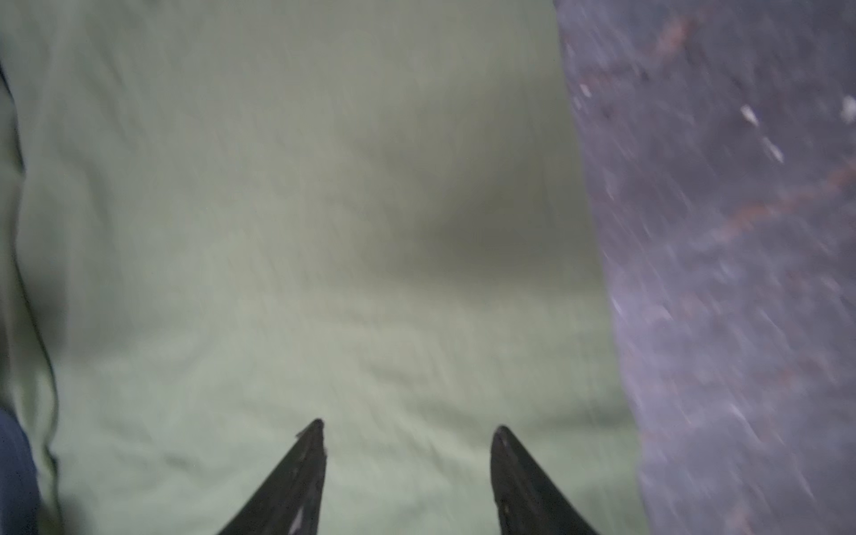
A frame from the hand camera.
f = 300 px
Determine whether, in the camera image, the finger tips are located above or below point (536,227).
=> below
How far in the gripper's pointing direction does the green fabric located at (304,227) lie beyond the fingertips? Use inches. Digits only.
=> 5
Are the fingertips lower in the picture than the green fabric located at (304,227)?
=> yes
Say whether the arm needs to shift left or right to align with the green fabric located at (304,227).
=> left
